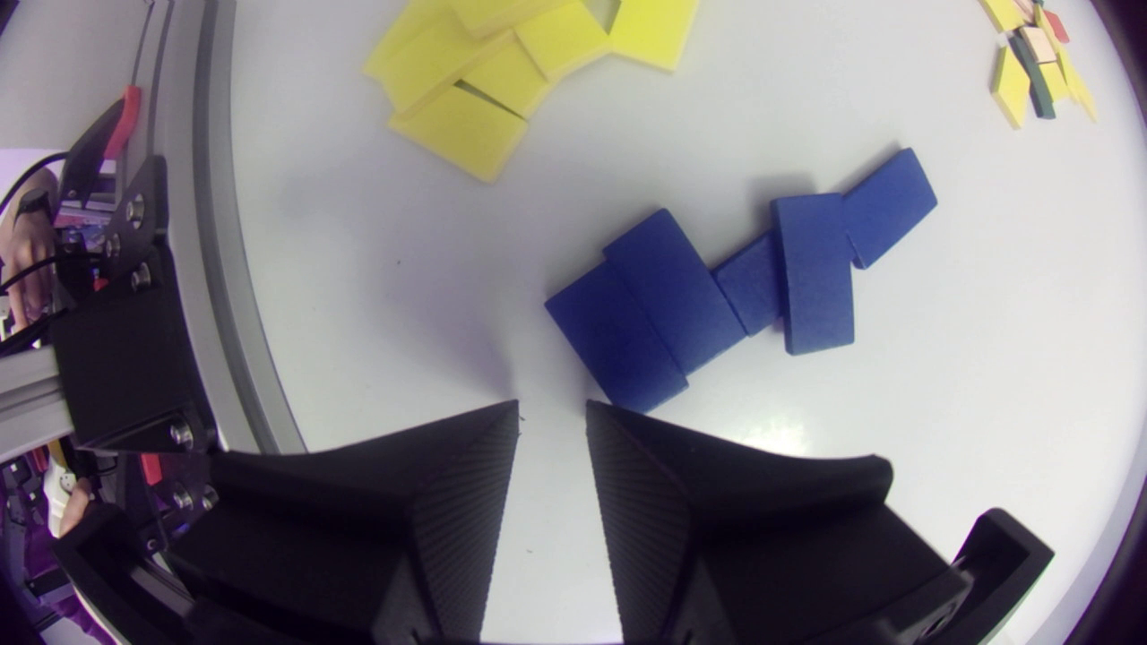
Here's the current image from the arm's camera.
<question>I'm about to grab the blue domino brick at column 595, row 310. How wide is it?</question>
<answer>Probably around 2.1 centimetres.</answer>
<question>distance from camera to the blue domino brick at column 595, row 310?</question>
<answer>The camera is 11.0 centimetres from the blue domino brick at column 595, row 310.</answer>
<question>What is the longest measurement of the blue domino brick at column 595, row 310?</question>
<answer>I'd put the blue domino brick at column 595, row 310 at 4.1 centimetres.</answer>
